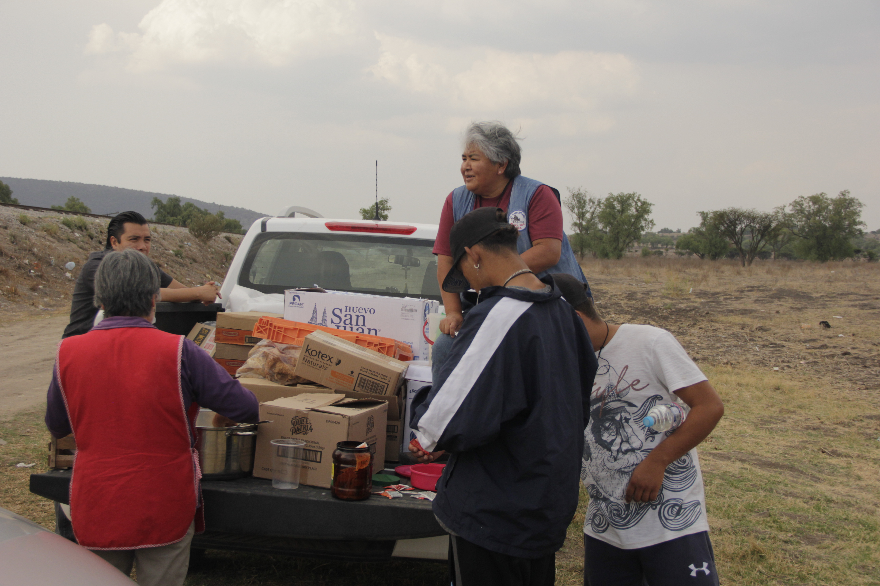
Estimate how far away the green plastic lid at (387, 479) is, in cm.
275.4
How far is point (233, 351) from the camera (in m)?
3.53
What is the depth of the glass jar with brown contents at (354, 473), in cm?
249.8
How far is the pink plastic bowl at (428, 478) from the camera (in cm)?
265.4
